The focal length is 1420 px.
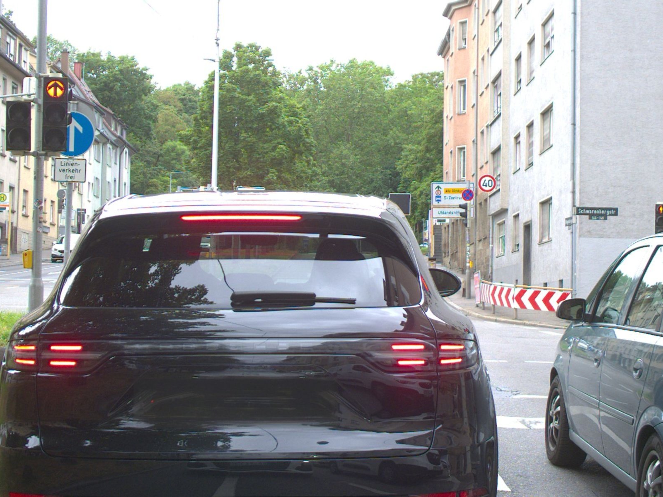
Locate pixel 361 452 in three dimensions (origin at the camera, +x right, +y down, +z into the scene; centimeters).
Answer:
(10, 70, 492)

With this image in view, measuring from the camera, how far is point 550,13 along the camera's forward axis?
43.9 meters

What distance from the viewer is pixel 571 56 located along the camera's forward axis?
3973 cm

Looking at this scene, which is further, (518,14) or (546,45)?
(518,14)

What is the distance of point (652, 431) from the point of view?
6.97m

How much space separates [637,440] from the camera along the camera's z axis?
22.9ft

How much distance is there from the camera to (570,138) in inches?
1566

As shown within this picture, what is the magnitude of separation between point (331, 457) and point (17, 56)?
75665 mm

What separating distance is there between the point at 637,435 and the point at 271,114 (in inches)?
2134

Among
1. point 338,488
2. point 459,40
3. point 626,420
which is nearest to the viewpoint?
point 338,488

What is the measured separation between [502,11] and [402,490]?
50.7 meters

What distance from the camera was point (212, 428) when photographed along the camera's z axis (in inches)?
193

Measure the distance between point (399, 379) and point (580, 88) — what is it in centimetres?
3422

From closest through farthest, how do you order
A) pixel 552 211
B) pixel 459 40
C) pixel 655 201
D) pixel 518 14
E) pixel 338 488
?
pixel 338 488 → pixel 655 201 → pixel 552 211 → pixel 518 14 → pixel 459 40

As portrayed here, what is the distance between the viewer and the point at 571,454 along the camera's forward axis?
9085 mm

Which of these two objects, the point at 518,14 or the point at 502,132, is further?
the point at 502,132

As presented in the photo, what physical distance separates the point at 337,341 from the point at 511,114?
47.3 metres

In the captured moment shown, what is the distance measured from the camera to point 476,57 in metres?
64.7

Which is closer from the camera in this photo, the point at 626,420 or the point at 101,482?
the point at 101,482

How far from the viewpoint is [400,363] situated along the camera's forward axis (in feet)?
16.3

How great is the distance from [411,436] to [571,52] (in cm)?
3597

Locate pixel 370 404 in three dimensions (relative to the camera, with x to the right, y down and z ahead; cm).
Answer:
(13, 52, 480)

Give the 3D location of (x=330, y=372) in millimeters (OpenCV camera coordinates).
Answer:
(-2, 426, 4928)
